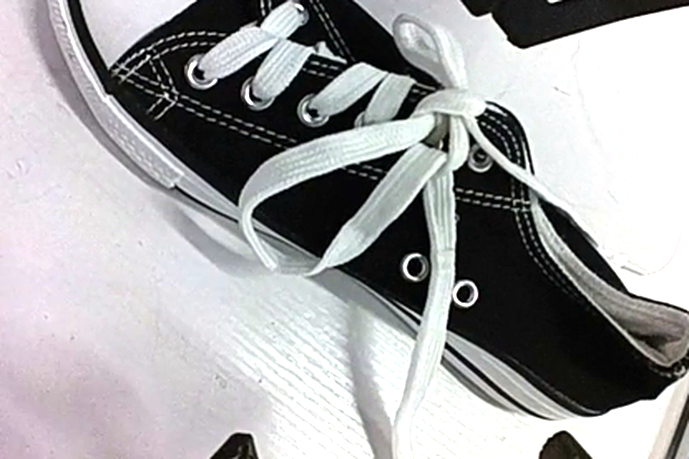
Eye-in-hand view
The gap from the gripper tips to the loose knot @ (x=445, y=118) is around 3.7 inches.
